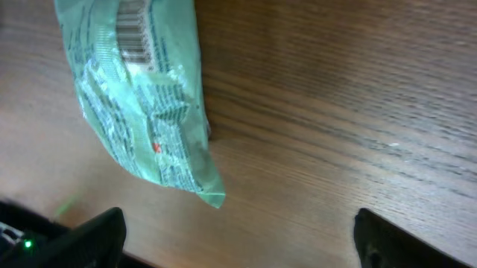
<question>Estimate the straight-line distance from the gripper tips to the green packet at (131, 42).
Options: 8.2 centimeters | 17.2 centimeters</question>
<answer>8.2 centimeters</answer>
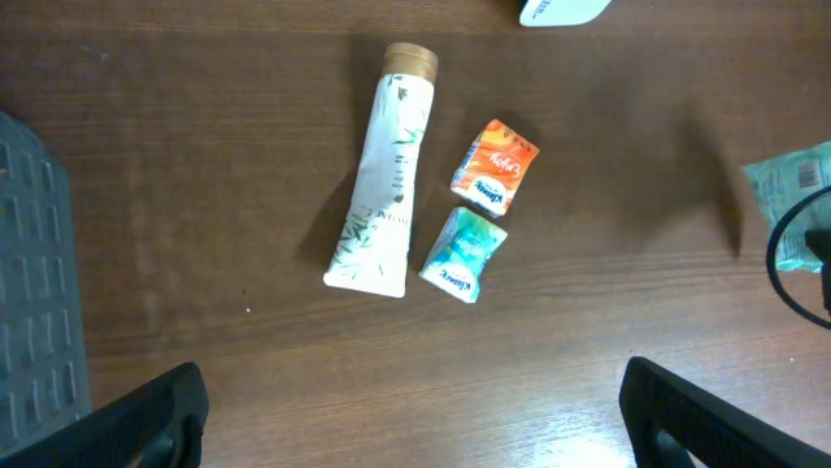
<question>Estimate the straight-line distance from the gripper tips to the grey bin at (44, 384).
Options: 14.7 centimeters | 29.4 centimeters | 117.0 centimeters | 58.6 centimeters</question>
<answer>29.4 centimeters</answer>
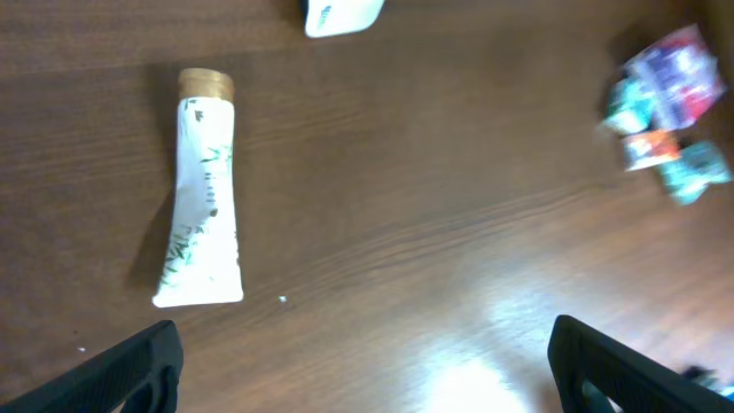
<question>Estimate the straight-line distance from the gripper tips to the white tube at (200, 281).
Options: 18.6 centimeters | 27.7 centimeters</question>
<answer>27.7 centimeters</answer>
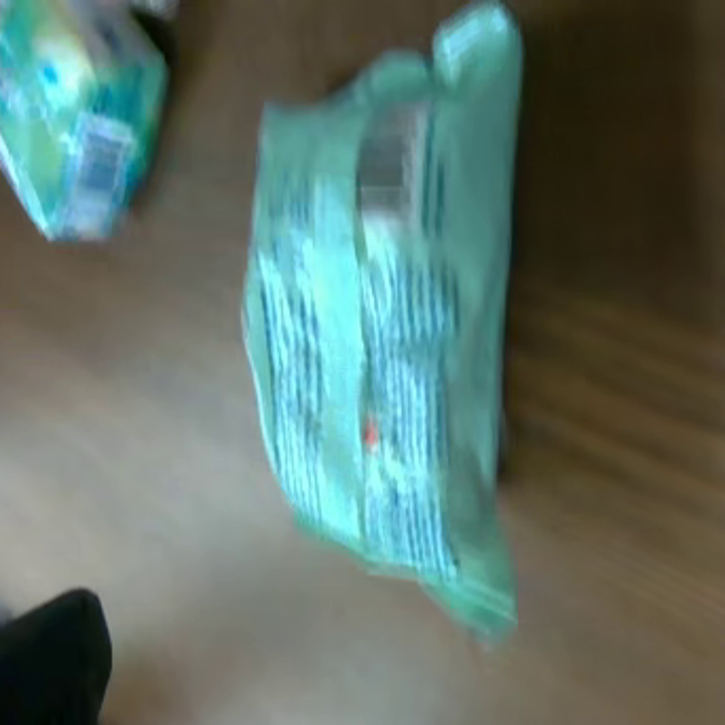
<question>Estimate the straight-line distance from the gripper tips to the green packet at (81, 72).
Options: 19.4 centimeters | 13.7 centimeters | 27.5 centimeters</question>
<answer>19.4 centimeters</answer>
